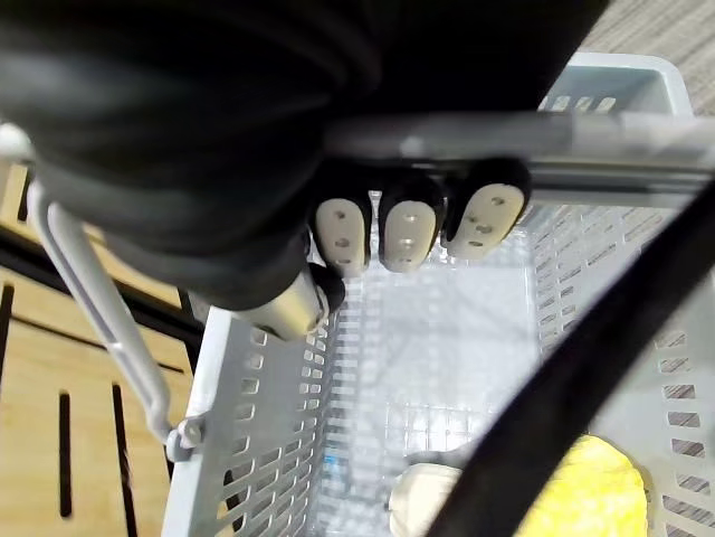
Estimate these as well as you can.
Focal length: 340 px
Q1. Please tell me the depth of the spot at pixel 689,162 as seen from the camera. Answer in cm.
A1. 7.1 cm

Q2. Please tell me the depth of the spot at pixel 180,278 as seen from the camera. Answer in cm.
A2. 6.9 cm

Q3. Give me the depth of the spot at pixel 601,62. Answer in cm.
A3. 19.7 cm

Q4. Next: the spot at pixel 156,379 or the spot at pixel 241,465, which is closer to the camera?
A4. the spot at pixel 156,379

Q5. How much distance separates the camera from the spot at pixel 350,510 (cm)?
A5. 31.3 cm

